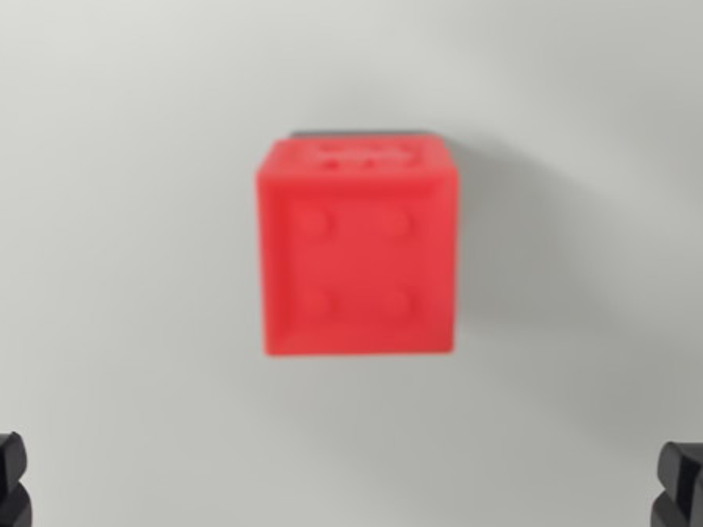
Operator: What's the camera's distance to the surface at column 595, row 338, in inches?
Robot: approx. 13.1in
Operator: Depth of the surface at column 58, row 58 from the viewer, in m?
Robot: approx. 0.302m
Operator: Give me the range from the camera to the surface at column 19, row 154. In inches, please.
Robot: approx. 12.3in
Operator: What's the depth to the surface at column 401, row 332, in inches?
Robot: approx. 8.7in
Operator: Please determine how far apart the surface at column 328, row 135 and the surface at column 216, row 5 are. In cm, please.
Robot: approx. 6.3cm
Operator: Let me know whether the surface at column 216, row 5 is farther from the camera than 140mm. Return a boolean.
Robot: true
